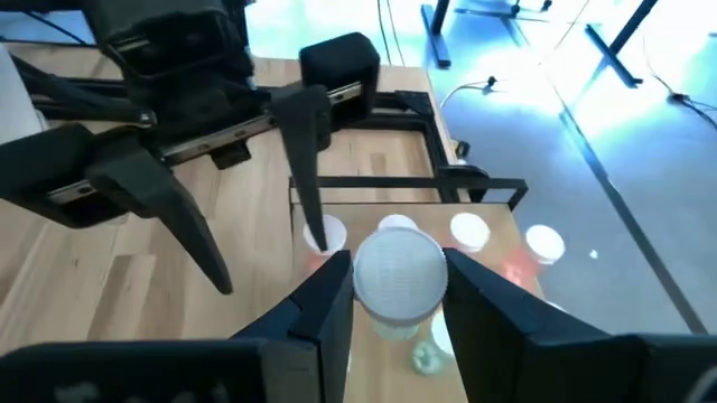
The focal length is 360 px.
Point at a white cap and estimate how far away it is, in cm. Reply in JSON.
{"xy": [468, 227], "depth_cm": 24.2}
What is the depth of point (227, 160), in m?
0.207
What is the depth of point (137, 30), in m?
0.154
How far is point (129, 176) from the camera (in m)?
0.171
